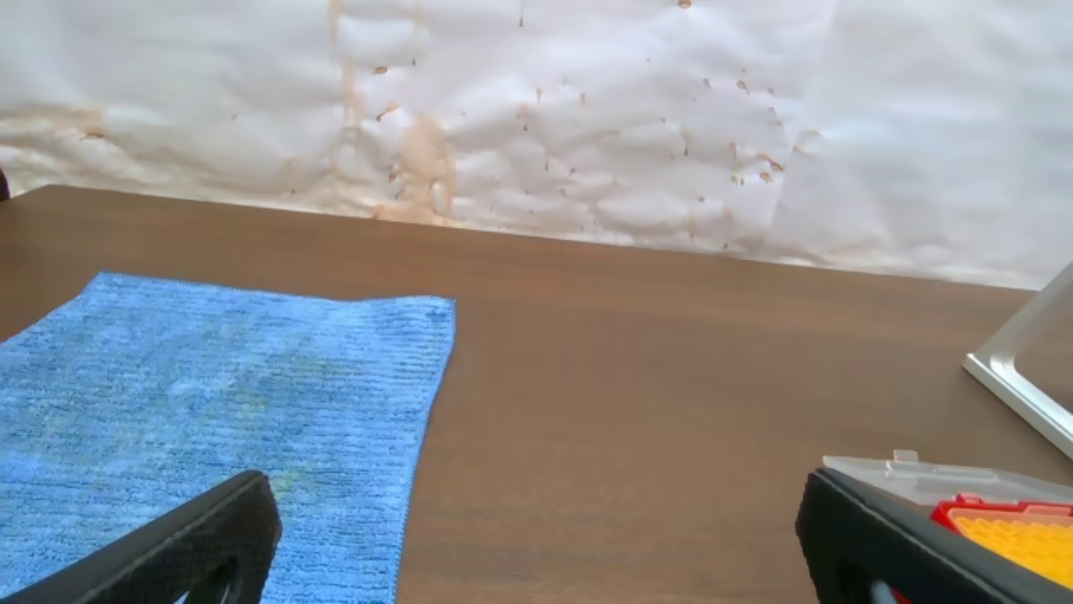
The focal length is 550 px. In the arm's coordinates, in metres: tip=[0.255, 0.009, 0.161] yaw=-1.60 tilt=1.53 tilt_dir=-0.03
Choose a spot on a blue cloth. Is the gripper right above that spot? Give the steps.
Blue cloth: pixel (180, 385)
Spot straight below the gripper: below the image
Gap right in the image ≈ -0.217 m
Gap up in the image ≈ 0.195 m
Image right, in the arm's axes = (cos(yaw), sin(yaw)) = (cos(-1.60), sin(-1.60)) = (-0.029, -1.000)
Image up, in the arm's axes = (-sin(yaw), cos(yaw)) = (1.000, -0.029)
Move = gap right · image right + gap up · image up = -0.217 · (-0.029, -1.000) + 0.195 · (1.000, -0.029) = (0.201, 0.211) m
Target = tip + move = (0.255, 0.009) + (0.201, 0.211) = (0.456, 0.220) m
Length of the move = √(0.201² + 0.211²) = 0.291 m
Lined up (within 0.02 m)? 0.291 ≥ 0.02, so no
